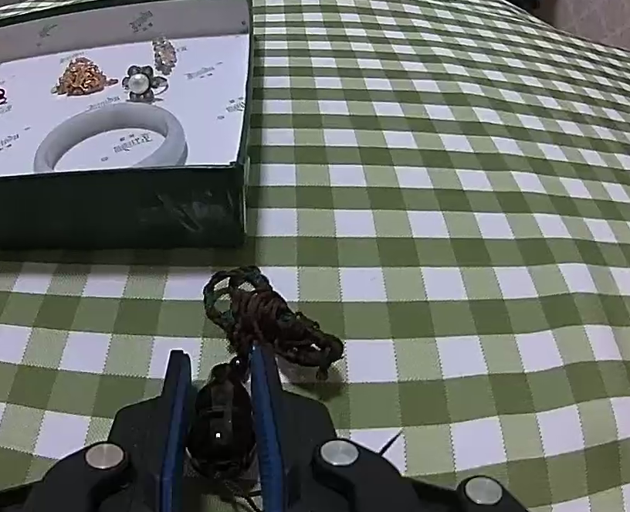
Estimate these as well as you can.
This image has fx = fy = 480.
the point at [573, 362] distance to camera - 138 millimetres.
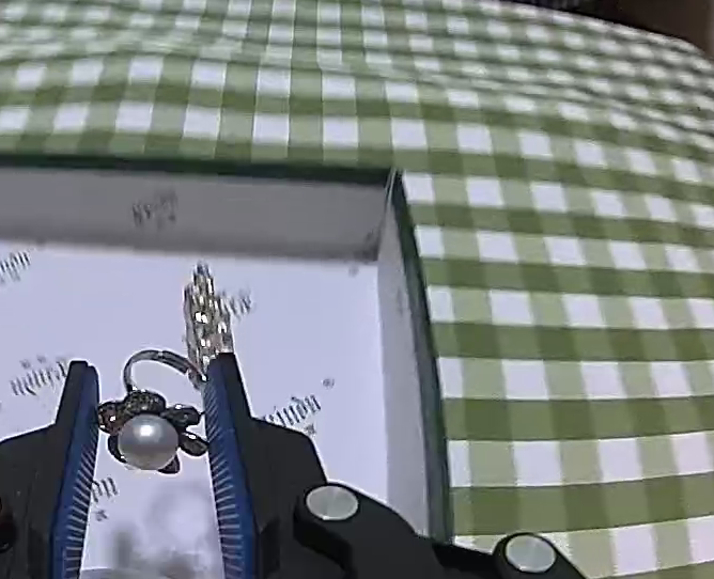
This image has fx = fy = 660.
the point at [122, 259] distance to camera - 206 millimetres.
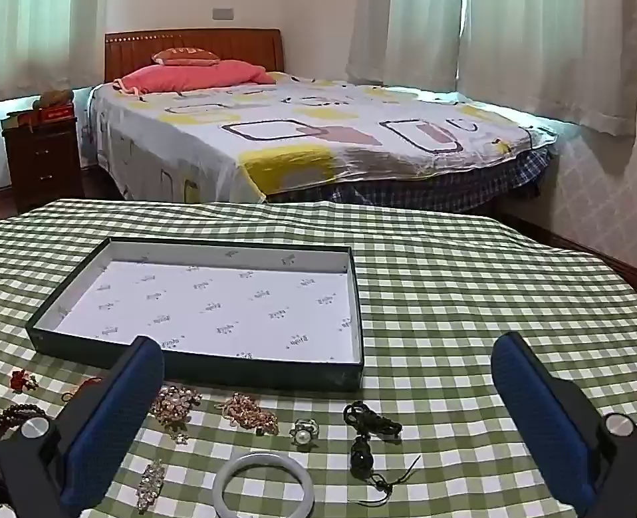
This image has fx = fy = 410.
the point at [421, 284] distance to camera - 501 millimetres.
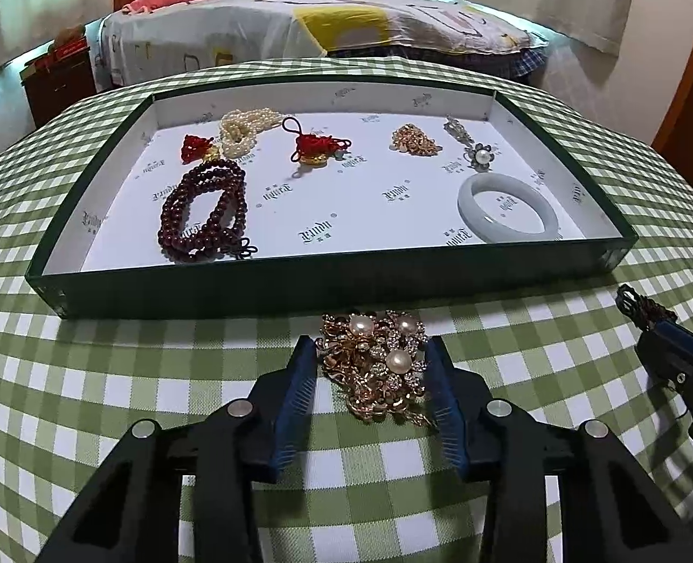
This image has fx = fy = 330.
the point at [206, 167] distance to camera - 188 millimetres.
